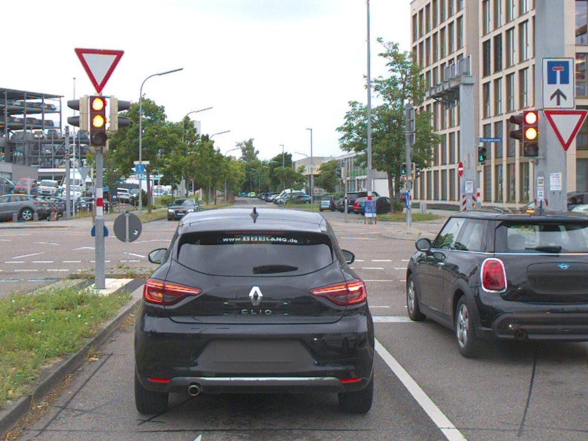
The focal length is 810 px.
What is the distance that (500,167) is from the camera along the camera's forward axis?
69.6m

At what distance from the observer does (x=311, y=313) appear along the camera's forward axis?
5370 millimetres

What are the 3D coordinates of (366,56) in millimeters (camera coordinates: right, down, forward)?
(4157, -8924, 46248)

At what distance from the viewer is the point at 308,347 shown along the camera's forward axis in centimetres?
528

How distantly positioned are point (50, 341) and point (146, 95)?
5016 centimetres

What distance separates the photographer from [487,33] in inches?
2802

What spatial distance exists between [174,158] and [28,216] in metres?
19.9

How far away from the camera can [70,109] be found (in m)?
13.7

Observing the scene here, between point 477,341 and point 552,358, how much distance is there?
0.75m

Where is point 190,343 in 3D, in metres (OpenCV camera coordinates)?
(-0.67, 0.76, 5.27)

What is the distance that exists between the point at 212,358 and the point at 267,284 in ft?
1.92

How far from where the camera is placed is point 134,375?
7.07 m

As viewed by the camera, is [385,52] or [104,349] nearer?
[104,349]

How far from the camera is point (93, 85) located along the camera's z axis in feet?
44.4

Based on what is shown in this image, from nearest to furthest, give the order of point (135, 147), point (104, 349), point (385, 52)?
point (104, 349) < point (135, 147) < point (385, 52)

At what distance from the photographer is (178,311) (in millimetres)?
5397

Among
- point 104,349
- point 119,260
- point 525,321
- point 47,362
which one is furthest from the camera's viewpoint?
point 119,260

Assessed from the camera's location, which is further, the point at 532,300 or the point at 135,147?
the point at 135,147

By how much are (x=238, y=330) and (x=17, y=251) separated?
1945cm

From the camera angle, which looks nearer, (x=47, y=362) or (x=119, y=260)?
(x=47, y=362)

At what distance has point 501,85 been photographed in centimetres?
6829

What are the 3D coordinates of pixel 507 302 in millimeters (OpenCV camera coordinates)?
(2023, 739, 7770)

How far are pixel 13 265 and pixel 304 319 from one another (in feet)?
49.5
